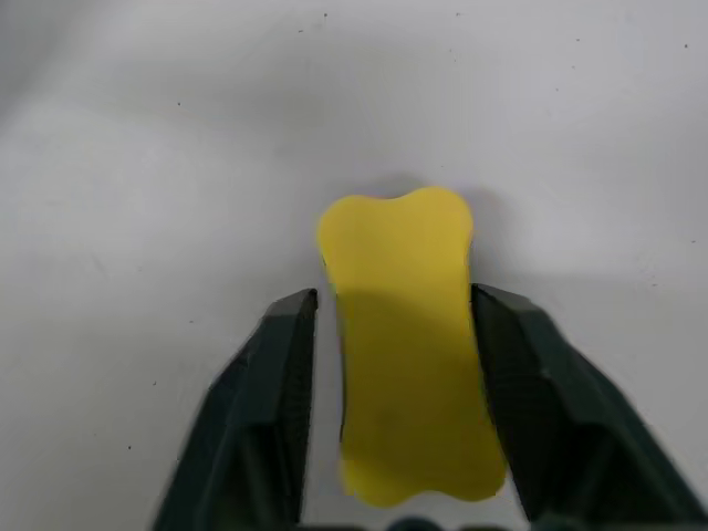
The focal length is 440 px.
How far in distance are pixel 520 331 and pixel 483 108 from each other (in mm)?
76

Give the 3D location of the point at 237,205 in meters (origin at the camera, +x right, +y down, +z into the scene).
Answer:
(-0.032, -0.017, 0.127)

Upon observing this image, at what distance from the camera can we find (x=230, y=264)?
12.3 centimetres

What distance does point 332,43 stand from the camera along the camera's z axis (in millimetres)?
136

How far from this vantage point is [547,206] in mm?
117

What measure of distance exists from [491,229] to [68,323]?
0.400 feet

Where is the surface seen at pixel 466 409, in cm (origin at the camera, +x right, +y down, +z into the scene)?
(2.4, 2.9, 8.9)

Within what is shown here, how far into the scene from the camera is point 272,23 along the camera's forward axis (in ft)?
0.46

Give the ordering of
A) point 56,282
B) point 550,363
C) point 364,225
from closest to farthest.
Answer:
point 550,363 < point 364,225 < point 56,282

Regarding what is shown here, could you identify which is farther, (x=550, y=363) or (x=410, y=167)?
(x=410, y=167)

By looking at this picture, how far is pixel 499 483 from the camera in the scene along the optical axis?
0.283 ft

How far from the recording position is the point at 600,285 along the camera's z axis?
0.11 m

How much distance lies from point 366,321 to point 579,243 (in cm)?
6.3

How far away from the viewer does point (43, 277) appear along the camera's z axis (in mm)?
128

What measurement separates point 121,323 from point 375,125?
92 millimetres

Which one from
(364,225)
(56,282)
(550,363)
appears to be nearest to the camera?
(550,363)

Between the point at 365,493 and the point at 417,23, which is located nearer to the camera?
the point at 365,493

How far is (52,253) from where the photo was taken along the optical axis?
13.0cm

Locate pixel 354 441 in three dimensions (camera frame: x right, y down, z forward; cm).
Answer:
(0.1, 3.6, 8.9)

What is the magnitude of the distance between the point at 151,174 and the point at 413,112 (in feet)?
0.27

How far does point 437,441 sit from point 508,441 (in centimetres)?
1.5

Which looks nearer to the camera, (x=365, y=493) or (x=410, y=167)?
(x=365, y=493)

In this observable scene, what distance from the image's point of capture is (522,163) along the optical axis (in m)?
0.12
